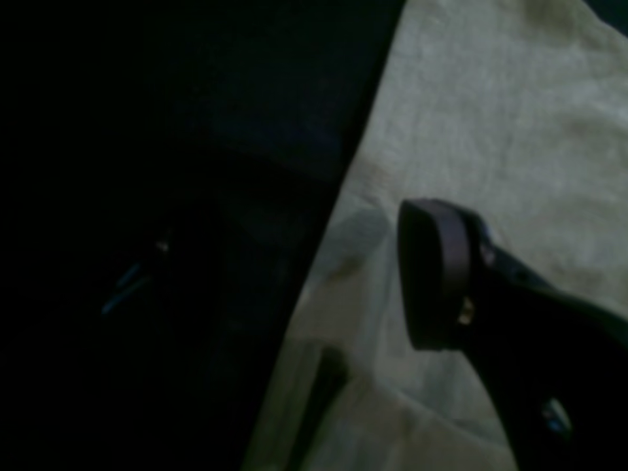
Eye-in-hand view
Farther one, the point at x=203, y=116 or the point at x=612, y=237?
[A] the point at x=612, y=237
[B] the point at x=203, y=116
Answer: [A]
Could you estimate how far the point at x=537, y=36 is from the camera?
[A] 19.9 inches
[B] 10.3 inches
[C] 5.3 inches
[D] 2.7 inches
Answer: [C]
What is the depth value of the point at x=456, y=401?
[A] 4.7 inches
[B] 3.2 inches
[C] 1.5 inches
[D] 2.2 inches
Answer: [A]
Less than 3 inches from the camera: is that where the point at x=361, y=57 is?
[A] No
[B] Yes
Answer: [A]
